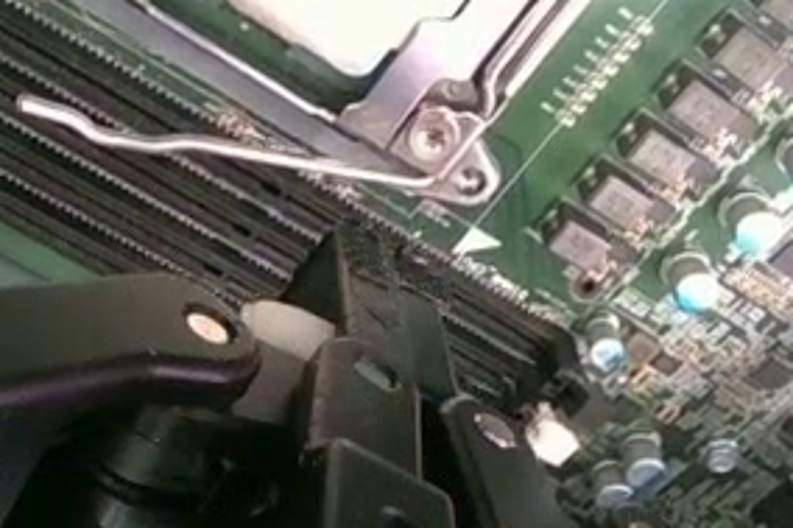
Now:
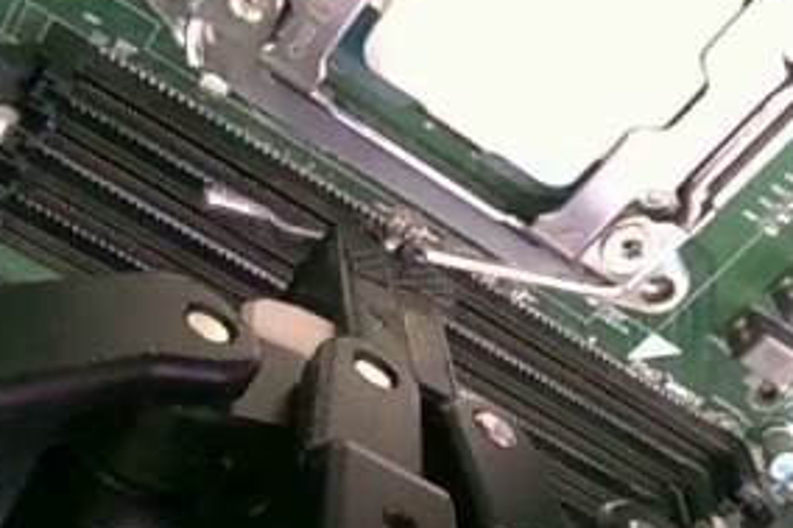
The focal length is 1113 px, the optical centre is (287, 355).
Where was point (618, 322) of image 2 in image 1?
[439, 216]
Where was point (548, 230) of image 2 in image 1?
[357, 121]
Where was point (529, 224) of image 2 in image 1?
[339, 116]
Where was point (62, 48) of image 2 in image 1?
out of view
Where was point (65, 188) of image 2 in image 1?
out of view
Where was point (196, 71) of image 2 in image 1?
out of view
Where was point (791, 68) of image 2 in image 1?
out of view
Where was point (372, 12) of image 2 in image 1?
out of view
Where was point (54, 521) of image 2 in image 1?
on the gripper
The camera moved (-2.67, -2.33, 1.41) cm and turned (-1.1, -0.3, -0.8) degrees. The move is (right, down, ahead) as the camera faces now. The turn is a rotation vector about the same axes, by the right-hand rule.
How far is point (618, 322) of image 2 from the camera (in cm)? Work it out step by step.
In image 1: (439, 216)
Lens distortion: small
Without the rotation = (439, 216) rotated by (1.1, 0.3, 0.8) degrees = (447, 196)
Parallax in x = 447 − 618 = -171 px
Pixels from centre = 447 − 287 = 160 px
Depth = (focal length × move right − pixels from centre × move ahead) / parallax = (1113 × (-2.67) − 160 × 1.41) / (-171) = (-2971.71 − 225.6) / (-171) = -3197.31 / (-171) = 18.7 cm
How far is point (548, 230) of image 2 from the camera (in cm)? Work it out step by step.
In image 1: (357, 121)
Lens distortion: small
Without the rotation = (357, 121) rotated by (1.1, 0.3, 0.8) degrees = (367, 100)
Parallax in x = 367 − 548 = -181 px
Pixels from centre = 367 − 287 = 80 px
Depth = (focal length × move right − pixels from centre × move ahead) / parallax = (1113 × (-2.67) − 80 × 1.41) / (-181) = (-2971.71 − 112.8) / (-181) = -3084.51 / (-181) = 17.0 cm
